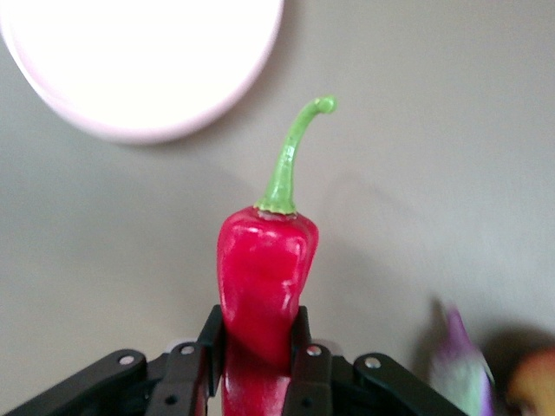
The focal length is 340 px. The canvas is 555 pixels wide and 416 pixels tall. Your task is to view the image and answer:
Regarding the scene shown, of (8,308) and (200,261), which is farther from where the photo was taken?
(8,308)

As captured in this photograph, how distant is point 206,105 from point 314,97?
0.244 feet

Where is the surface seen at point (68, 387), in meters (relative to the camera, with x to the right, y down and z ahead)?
(-0.061, 0.051, 0.096)

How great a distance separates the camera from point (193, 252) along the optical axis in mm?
253

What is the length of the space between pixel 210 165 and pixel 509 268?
8.72 inches

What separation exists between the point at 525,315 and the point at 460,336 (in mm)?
52

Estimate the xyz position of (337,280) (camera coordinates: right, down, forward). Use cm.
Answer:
(4.1, 4.9, 24.2)

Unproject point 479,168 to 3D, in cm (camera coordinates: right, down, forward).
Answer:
(13.5, -2.9, 22.6)

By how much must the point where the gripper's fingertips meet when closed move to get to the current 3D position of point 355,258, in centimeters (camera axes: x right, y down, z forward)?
(6.4, -2.9, 7.5)

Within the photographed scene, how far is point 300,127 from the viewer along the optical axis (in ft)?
0.539

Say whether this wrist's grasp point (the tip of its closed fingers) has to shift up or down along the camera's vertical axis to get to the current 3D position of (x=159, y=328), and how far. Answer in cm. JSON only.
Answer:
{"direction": "down", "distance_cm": 2.9}

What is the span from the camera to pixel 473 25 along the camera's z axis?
0.724 feet

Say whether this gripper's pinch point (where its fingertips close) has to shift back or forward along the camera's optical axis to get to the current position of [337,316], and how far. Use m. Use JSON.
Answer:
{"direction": "forward", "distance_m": 0.079}

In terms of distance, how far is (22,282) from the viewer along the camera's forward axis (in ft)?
0.890

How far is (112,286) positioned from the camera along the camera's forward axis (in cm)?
26.2

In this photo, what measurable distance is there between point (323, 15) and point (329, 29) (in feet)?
0.037

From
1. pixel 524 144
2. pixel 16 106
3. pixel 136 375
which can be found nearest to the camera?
pixel 136 375

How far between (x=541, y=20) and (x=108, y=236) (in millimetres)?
336

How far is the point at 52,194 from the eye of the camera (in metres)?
0.263

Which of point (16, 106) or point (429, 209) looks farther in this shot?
point (16, 106)

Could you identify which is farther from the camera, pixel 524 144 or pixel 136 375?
pixel 524 144

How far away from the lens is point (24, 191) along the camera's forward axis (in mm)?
266

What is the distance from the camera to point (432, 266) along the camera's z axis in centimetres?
23.4

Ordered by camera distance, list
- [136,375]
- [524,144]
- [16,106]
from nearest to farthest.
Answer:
1. [136,375]
2. [524,144]
3. [16,106]

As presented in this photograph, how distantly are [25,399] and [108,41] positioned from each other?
294mm

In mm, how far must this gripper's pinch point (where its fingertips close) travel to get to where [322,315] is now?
91

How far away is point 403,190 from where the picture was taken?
233mm
